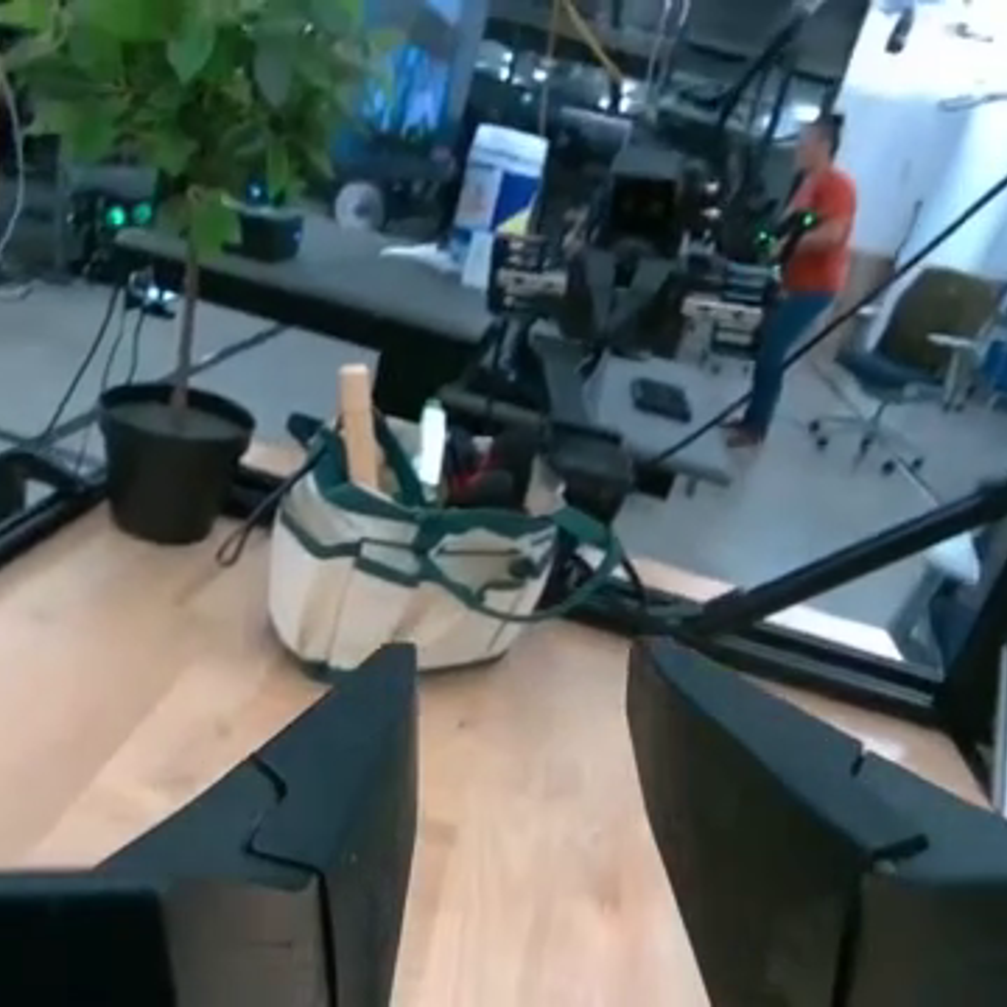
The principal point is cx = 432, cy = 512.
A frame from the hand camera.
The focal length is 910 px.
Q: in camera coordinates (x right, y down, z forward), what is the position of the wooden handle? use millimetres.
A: (-44, -77, 510)
